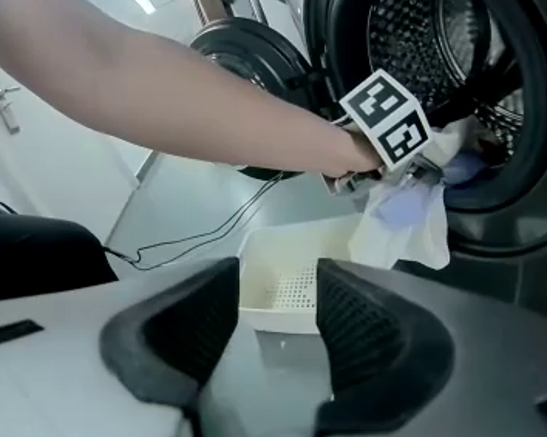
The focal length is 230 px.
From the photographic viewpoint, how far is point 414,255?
0.386m

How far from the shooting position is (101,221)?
130.9 cm

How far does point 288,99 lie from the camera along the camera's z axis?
17.94 inches

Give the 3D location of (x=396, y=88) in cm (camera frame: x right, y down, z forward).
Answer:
(12.9, -12.7, 19.7)

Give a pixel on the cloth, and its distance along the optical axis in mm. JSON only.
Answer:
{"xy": [414, 221], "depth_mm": 356}

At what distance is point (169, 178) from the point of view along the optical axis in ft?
5.970

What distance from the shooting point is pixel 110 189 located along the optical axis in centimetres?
150.6

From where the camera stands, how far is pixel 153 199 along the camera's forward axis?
160.6cm

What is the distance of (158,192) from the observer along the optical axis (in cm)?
168.2

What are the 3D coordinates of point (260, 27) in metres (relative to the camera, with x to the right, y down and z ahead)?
(-0.030, -0.391, 0.375)

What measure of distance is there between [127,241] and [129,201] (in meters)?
0.575

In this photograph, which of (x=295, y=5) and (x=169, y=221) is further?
(x=169, y=221)

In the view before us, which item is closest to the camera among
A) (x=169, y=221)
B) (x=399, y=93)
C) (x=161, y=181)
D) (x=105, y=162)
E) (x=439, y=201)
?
(x=399, y=93)

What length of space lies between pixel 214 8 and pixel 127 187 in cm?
156.8

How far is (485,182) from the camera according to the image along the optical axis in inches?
9.75

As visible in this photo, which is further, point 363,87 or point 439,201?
point 439,201

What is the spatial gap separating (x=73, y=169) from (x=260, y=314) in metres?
1.433

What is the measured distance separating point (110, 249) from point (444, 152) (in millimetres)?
1581
